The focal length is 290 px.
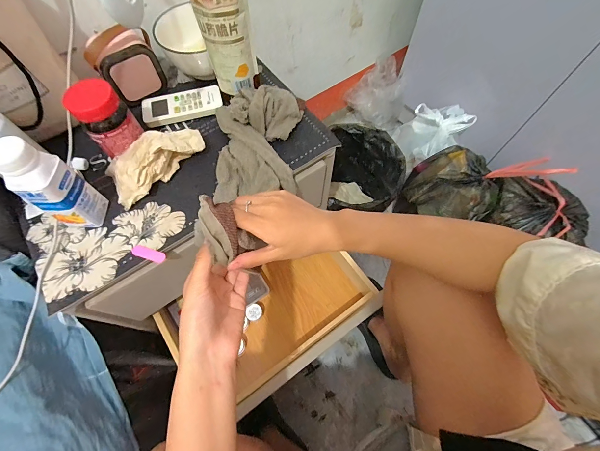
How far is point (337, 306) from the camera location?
0.63m

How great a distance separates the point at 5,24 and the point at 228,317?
44.3 cm

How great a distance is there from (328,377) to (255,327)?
0.25m

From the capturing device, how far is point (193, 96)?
0.49m

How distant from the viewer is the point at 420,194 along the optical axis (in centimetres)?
71.8

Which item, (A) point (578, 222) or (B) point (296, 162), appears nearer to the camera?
(B) point (296, 162)

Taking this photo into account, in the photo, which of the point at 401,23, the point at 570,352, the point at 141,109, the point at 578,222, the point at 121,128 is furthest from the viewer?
the point at 401,23

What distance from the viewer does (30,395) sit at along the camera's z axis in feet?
1.16

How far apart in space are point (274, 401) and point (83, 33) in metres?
0.82

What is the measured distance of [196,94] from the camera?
49.2cm

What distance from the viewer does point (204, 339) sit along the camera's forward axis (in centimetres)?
26.3

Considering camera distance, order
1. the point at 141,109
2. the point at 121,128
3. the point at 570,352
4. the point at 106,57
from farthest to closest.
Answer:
the point at 141,109 > the point at 106,57 > the point at 121,128 > the point at 570,352

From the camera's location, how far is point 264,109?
42.7 cm

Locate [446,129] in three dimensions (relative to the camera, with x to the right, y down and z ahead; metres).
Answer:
(0.392, -0.255, 0.778)

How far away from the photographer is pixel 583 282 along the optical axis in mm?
246

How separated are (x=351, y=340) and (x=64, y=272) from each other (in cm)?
61.7

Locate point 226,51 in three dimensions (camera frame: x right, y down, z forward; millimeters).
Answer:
(-107, -251, 420)

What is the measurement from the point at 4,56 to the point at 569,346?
0.67 metres

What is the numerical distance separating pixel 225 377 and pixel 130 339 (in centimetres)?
36.8

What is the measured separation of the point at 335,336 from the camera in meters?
0.52

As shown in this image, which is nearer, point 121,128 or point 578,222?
point 121,128

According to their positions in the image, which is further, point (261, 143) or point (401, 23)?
point (401, 23)

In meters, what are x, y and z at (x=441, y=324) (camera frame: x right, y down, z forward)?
(0.180, 0.125, 0.368)
